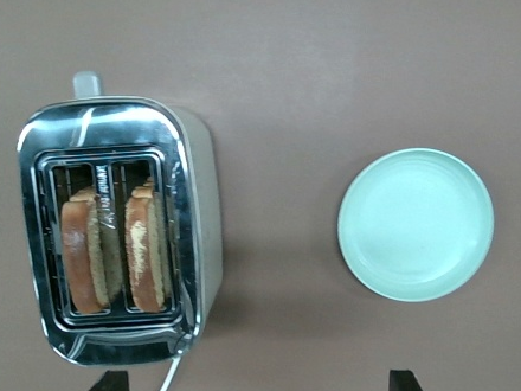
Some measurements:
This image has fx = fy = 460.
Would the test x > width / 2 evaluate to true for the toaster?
No
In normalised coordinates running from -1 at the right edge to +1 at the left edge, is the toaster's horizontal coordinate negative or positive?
Positive
